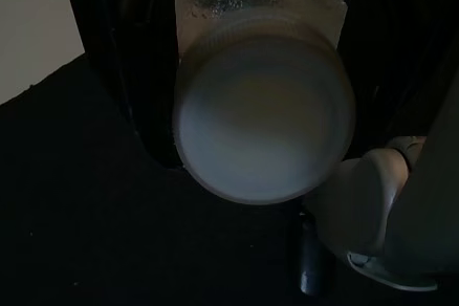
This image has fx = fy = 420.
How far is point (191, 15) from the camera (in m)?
0.109
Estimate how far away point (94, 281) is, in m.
0.565
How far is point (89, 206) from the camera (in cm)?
59.7
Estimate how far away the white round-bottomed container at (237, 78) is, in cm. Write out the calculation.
True size ~ 3.1 cm
Opposite edges: (176, 78), (348, 78)
Apparent size = 348 - 176 = 172 px
Depth = focal length * true size / apparent size = 420 * 3.1 / 172 = 7.6 cm
